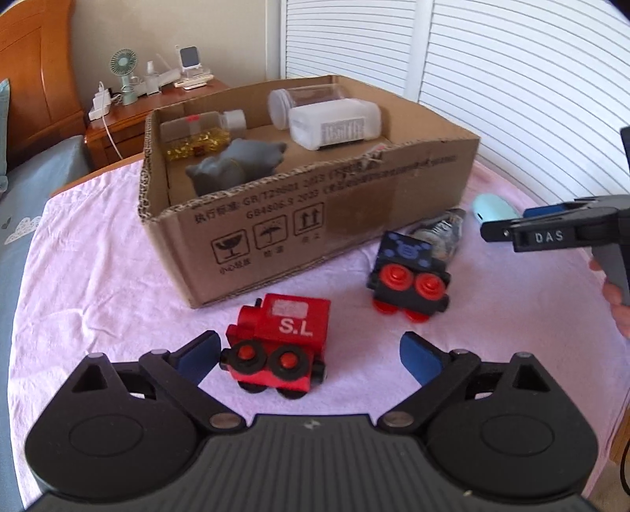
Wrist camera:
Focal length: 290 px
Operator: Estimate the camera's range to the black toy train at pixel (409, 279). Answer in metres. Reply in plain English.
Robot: By my estimate, the black toy train at pixel (409, 279) is 0.167 m from the camera.
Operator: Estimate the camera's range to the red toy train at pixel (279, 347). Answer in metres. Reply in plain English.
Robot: By my estimate, the red toy train at pixel (279, 347) is 0.127 m from the camera.
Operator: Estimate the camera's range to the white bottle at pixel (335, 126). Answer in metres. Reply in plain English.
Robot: By my estimate, the white bottle at pixel (335, 126) is 0.269 m from the camera.
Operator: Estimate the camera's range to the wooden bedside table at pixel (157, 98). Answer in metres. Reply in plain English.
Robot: By my estimate, the wooden bedside table at pixel (157, 98) is 0.745 m from the camera.
